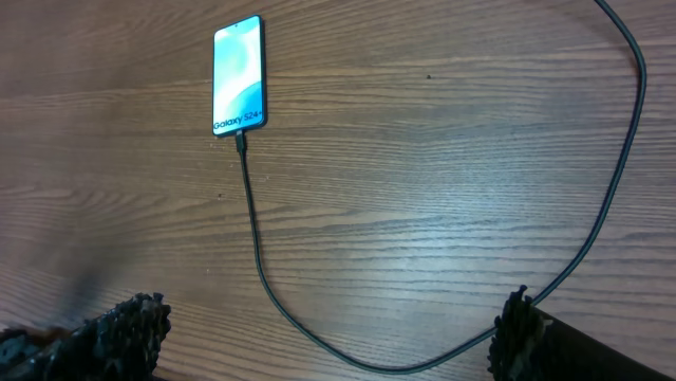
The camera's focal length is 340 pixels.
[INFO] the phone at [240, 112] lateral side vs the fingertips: Left.
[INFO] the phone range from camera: 41.8 centimeters.
